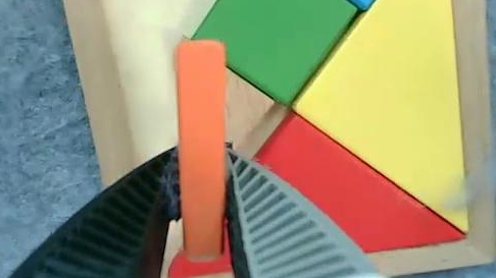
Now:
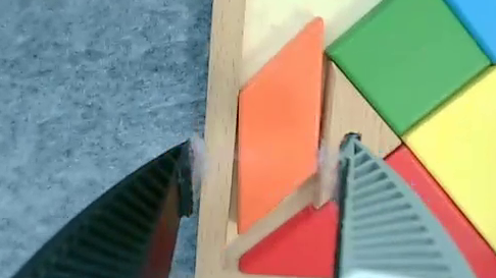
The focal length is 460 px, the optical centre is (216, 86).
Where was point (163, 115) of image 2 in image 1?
[60, 138]
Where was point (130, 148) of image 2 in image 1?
[36, 178]
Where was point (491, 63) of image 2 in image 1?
[359, 10]
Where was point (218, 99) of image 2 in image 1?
[101, 109]
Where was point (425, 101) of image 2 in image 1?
[303, 64]
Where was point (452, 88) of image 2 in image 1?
[327, 44]
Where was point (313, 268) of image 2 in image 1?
hidden
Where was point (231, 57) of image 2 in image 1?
[102, 65]
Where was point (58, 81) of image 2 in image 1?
out of view
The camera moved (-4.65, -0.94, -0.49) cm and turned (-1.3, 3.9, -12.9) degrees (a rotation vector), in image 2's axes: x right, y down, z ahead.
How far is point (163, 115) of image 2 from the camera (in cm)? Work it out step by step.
Match in image 1: (60, 138)
Lens distortion: small
With the camera's turn undone = (60, 138) rotated by (1.3, -3.9, 12.9) degrees = (18, 88)
Disparity in x = 18 - 163 = -145 px
Pixels from centre = 18 - 216 = -198 px
Depth = (focal length * move right - pixels from centre * move ahead) / disparity = (460 * (-4.65) - (-198) * (-0.49)) / (-145) = (-2139 - 97.02) / (-145) = -2236.02 / (-145) = 15.4 cm
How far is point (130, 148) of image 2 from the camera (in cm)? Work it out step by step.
Match in image 1: (36, 178)
Lens distortion: small
With the camera's turn undone = (36, 178) rotated by (1.3, -3.9, 12.9) degrees = (-16, 123)
Disparity in x = -16 - 130 = -146 px
Pixels from centre = -16 - 216 = -232 px
Depth = (focal length * move right - pixels from centre * move ahead) / disparity = (460 * (-4.65) - (-232) * (-0.49)) / (-146) = (-2139 - 113.68) / (-146) = -2252.68 / (-146) = 15.4 cm
